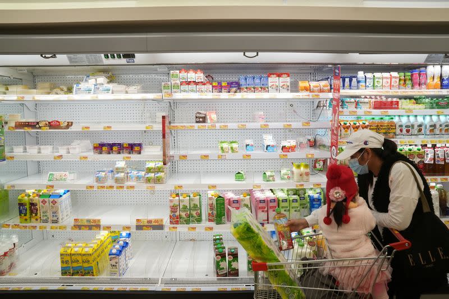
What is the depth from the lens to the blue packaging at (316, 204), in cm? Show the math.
Opposite edges: (311, 194), (311, 212)
Actual span across the line of sight: about 21.2 cm
Apparent span = 212 - 194 = 18 px
Focal length: about 320 px
Depth = focal length * actual span / apparent span = 320 * 21.2 / 18 = 376.9 cm
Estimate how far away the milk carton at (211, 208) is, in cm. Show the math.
Opposite edges: (211, 191), (211, 222)
Actual span across the line of sight: about 34.5 cm
Apparent span = 222 - 191 = 31 px
Depth = focal length * actual span / apparent span = 320 * 34.5 / 31 = 356.1 cm
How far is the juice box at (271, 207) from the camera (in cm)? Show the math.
Opposite edges: (271, 195), (272, 223)
Actual span across the line of sight: about 31.5 cm
Apparent span = sqrt((272 - 271)^2 + (223 - 195)^2) = 28 px
Depth = focal length * actual span / apparent span = 320 * 31.5 / 28 = 360.0 cm
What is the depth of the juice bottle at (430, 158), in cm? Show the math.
Opposite edges: (429, 146), (429, 174)
Actual span across the line of sight: about 34.0 cm
Apparent span = 174 - 146 = 28 px
Depth = focal length * actual span / apparent span = 320 * 34.0 / 28 = 388.6 cm
